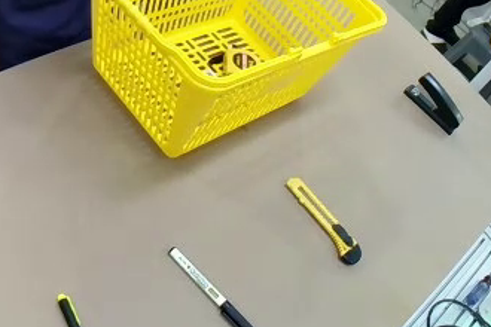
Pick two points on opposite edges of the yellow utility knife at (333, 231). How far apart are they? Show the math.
Actual size: about 14.3 cm
Edge pixels: (294, 178), (356, 261)
Size in the image = sqrt((356 - 294)^2 + (261 - 178)^2) = 104 px
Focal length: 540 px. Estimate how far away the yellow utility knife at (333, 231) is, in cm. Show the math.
Depth = focal length * actual size / size in the image = 540 * 14.3 / 104 = 74.2 cm
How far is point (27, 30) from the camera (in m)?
0.75
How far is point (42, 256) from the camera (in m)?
0.56
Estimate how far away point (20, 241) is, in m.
0.56
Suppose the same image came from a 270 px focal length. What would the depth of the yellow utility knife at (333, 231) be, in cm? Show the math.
Depth = focal length * actual size / size in the image = 270 * 14.3 / 104 = 37.1 cm
